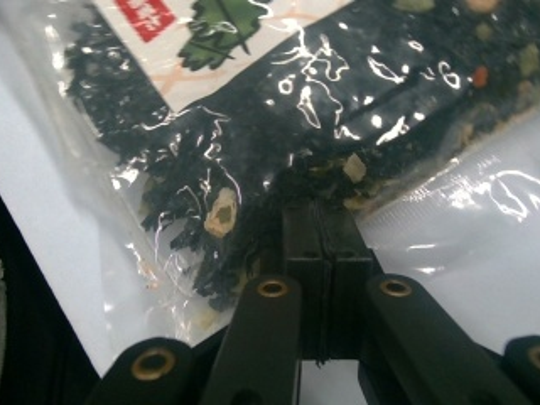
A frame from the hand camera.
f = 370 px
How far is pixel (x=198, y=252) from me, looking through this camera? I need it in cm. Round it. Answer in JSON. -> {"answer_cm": 10}
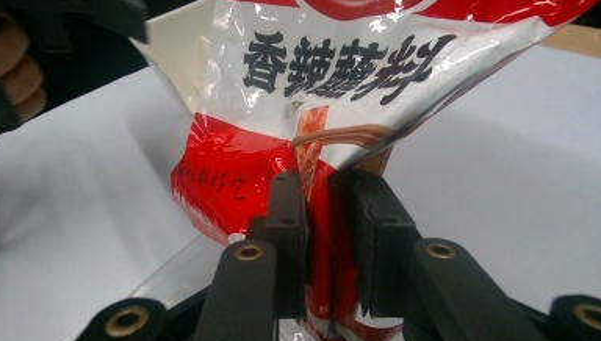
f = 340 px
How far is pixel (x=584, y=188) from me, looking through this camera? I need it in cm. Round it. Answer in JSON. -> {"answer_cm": 21}
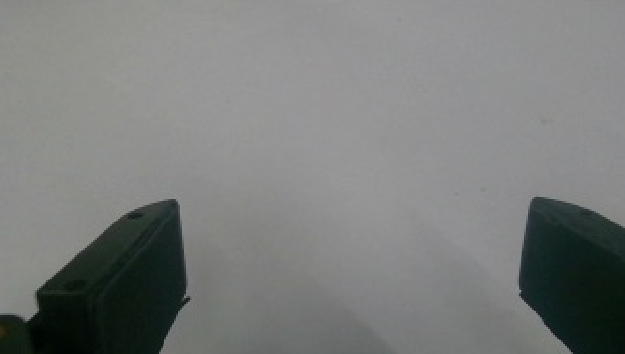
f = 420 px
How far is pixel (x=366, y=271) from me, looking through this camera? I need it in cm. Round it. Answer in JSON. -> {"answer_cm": 14}
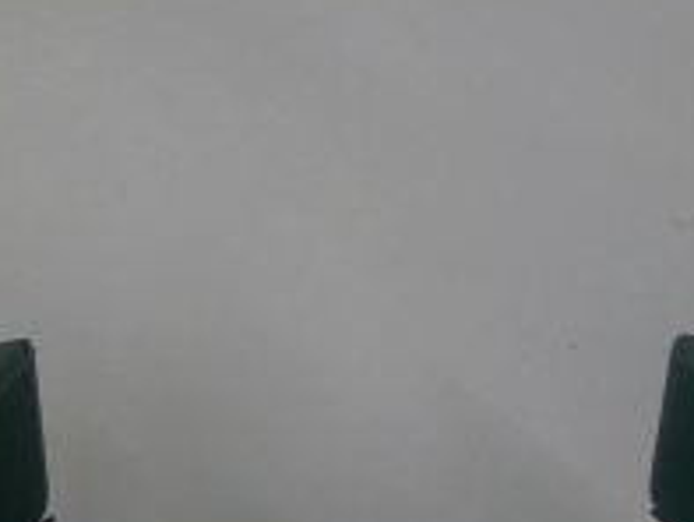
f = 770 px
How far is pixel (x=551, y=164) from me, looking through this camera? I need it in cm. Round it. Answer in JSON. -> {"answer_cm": 22}
